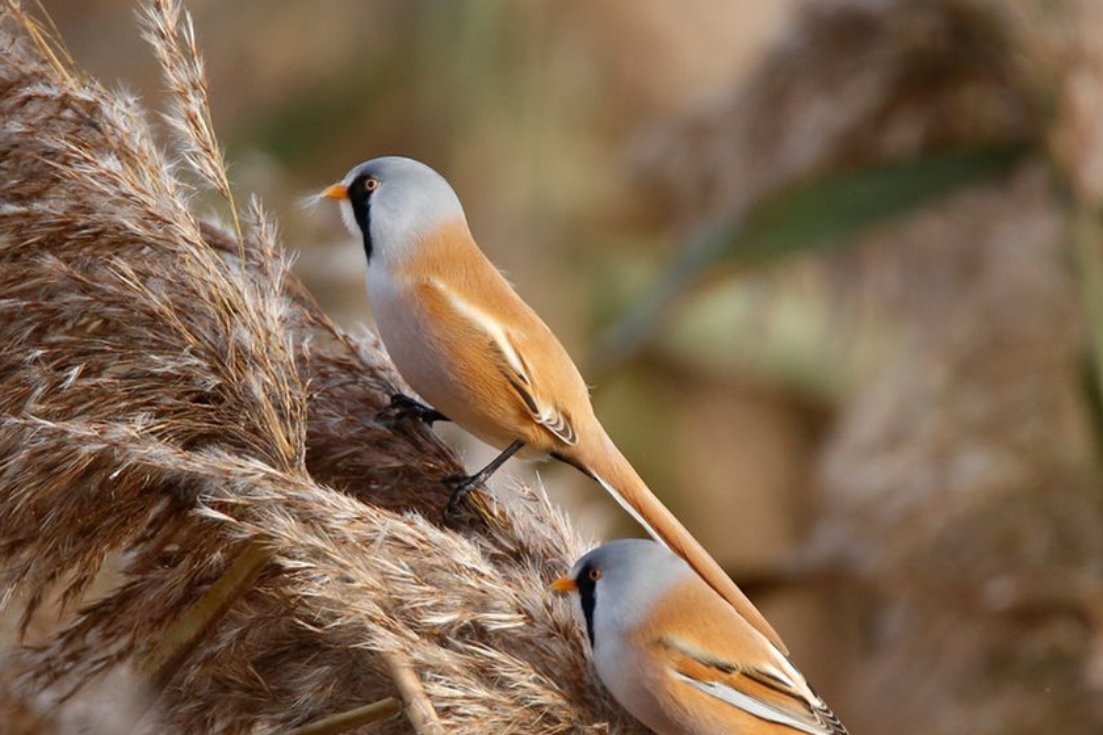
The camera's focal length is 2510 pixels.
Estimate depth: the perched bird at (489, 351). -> 542mm
